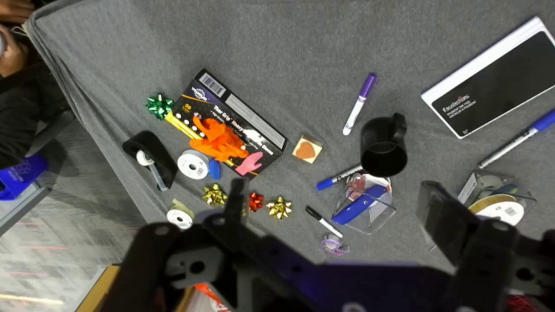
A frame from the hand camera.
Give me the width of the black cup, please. 8.0 cm
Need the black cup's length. 11.9 cm
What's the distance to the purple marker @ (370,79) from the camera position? 60.6 cm
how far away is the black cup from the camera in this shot 65.1 cm
